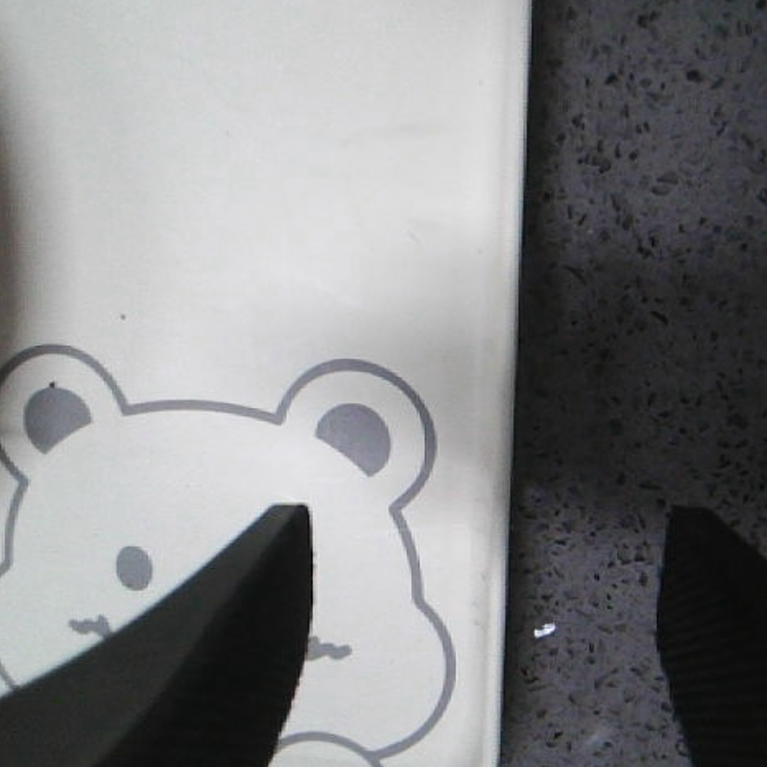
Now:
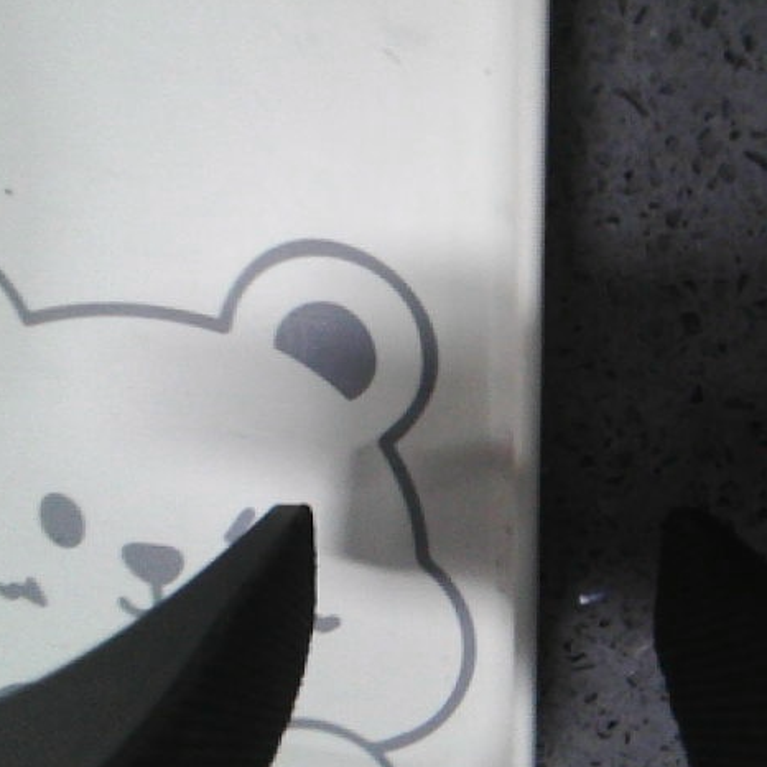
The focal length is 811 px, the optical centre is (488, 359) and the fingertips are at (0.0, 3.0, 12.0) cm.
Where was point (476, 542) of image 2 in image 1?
[459, 586]
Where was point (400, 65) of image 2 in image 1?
[419, 244]
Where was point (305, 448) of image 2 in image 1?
[331, 513]
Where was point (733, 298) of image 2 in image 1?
[645, 410]
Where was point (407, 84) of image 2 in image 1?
[423, 257]
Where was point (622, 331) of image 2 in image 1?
[568, 431]
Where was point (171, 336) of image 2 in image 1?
[237, 426]
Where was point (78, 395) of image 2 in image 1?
[158, 469]
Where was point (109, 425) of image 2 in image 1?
[180, 493]
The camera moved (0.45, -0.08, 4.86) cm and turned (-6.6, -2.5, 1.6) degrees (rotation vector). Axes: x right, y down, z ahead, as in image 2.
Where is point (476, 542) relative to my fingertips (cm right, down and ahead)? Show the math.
Match in image 1: (459, 586)
Lens distortion: small
With the camera's turn undone = (459, 586) rotated by (6.6, 2.5, -1.6) degrees = (500, 488)
Parallax in y = 488 - 542 = -54 px
Pixels from centre = 488 - 359 = 129 px
Depth = (focal length * move down - pixels from centre * move ahead) / parallax = (811 * (-0.08) - 129 * 4.86) / (-54) = (-64.88 - 626.94) / (-54) = -691.82 / (-54) = 12.8 cm
Right of the camera = (x - centre x) * depth / focal length = (476 - 488) * 12.8 / 811 = -0.2 cm
Down from the camera = (y - centre y) * depth / focal length = (542 - 359) * 12.8 / 811 = 2.9 cm
From the fingertips = (right, down, depth) - fingertips = (-0.2, 2.9, 12.8) - (0.0, 3.0, 12.0) = (-0.2, -0.1, 0.8) cm
If I closed now, would that point be between the fingertips? maybe
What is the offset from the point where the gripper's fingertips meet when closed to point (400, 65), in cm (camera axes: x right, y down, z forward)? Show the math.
Match in image 1: (419, 244)
Lens distortion: small
With the camera's turn undone = (419, 244) rotated by (6.6, 2.5, -1.6) degrees = (449, 149)
Parallax in y = 149 - 65 = 84 px
Pixels from centre = 149 - 359 = -210 px
Depth = (focal length * move down - pixels from centre * move ahead) / parallax = (811 * (-0.08) - (-210) * 4.86) / 84 = (-64.88 - (-1020.6)) / 84 = 955.72 / 84 = 11.4 cm
Right of the camera = (x - centre x) * depth / focal length = (400 - 488) * 11.4 / 811 = -1.2 cm
Down from the camera = (y - centre y) * depth / focal length = (65 - 359) * 11.4 / 811 = -4.1 cm
From the fingertips = (right, down, depth) - fingertips = (-1.2, -4.1, 11.4) - (0.0, 3.0, 12.0) = (-1.2, -7.1, -0.6) cm
If I closed now, would that point be between the fingertips? no
